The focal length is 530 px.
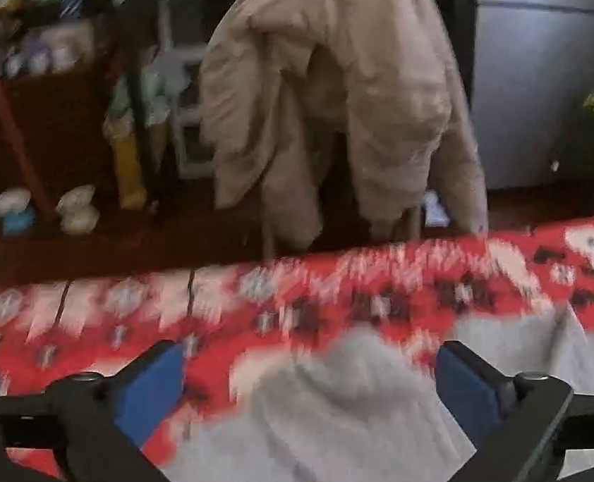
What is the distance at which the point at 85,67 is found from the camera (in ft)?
4.619

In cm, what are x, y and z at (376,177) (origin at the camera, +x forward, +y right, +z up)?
(103.7, 15.7, 12.7)

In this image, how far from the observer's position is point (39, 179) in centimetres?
154.2

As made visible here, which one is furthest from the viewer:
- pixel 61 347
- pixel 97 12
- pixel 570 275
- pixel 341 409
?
pixel 97 12

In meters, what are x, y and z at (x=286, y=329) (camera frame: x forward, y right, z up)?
(0.441, -0.009, -0.075)

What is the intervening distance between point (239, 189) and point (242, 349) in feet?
2.427

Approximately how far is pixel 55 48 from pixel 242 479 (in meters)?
1.499

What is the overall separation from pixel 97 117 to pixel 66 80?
0.150 m

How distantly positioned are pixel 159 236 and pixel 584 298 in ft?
4.024

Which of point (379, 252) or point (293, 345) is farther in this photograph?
point (379, 252)

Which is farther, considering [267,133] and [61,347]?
[267,133]

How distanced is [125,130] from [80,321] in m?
1.126

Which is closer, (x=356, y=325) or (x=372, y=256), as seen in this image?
(x=356, y=325)

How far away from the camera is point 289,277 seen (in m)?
0.502

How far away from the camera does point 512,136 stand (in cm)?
149.6

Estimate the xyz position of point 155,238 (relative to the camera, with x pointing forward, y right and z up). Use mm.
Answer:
(1468, -403, 6)

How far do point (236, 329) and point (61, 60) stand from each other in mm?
1347

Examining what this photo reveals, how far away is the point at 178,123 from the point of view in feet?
5.517

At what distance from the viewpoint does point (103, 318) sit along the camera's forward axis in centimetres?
45.0

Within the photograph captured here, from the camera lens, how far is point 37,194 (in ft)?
4.917

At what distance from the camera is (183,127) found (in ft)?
5.592

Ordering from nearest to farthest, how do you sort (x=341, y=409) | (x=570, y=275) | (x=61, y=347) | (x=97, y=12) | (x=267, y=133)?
(x=341, y=409)
(x=61, y=347)
(x=570, y=275)
(x=267, y=133)
(x=97, y=12)

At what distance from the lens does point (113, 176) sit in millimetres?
1592
